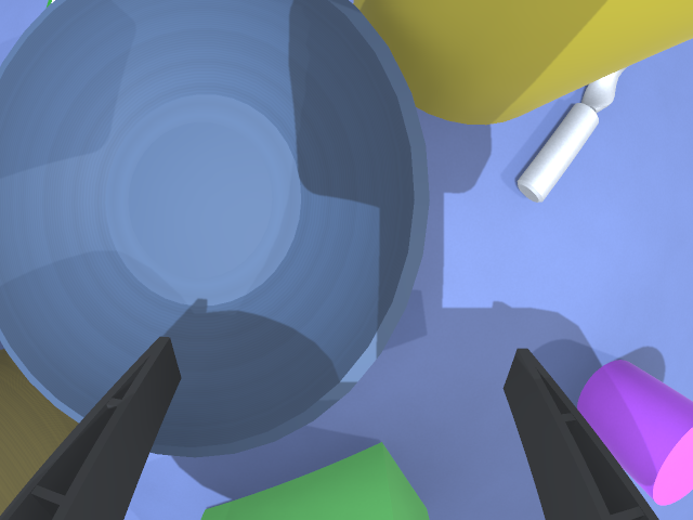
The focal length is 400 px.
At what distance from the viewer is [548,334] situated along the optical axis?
0.410 feet

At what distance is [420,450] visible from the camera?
131 millimetres

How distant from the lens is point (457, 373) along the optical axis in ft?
0.41

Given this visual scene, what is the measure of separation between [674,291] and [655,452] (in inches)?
2.90

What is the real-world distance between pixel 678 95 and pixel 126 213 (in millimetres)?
213

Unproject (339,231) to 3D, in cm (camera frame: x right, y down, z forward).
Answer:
(-0.2, -0.8, 10.4)

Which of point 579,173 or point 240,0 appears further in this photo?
point 579,173

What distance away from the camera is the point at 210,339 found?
0.11 m

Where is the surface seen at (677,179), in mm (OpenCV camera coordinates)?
(132, -32, 117)

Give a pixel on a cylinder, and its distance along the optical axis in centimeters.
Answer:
(651, 429), 8.8 centimeters

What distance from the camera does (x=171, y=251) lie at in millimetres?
116

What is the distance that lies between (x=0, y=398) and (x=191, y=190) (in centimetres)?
10.2

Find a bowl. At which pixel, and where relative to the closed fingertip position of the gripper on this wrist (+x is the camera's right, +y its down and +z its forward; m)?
(198, 207), offset (-0.044, -0.043, 0.021)

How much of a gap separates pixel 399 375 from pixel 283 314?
0.148ft

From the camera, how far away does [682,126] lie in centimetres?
11.4

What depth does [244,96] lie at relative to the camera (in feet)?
0.35

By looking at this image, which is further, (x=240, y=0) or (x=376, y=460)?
(x=376, y=460)

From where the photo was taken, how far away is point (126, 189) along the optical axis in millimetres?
113
